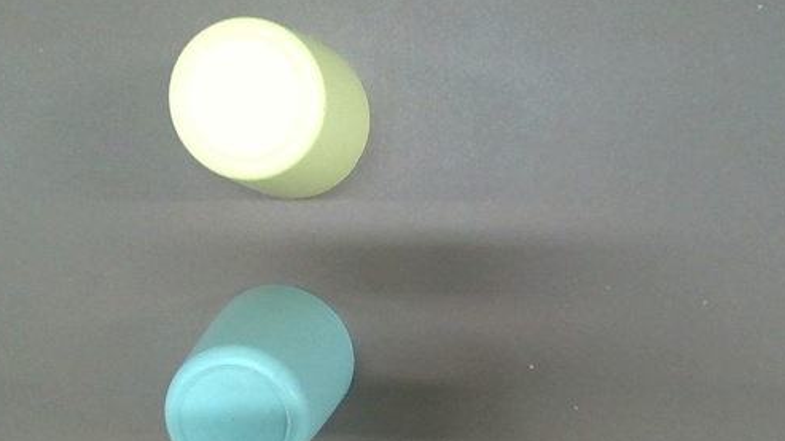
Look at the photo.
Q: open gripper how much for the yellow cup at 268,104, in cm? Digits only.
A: 5.6
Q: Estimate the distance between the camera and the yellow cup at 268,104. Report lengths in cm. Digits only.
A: 21.5
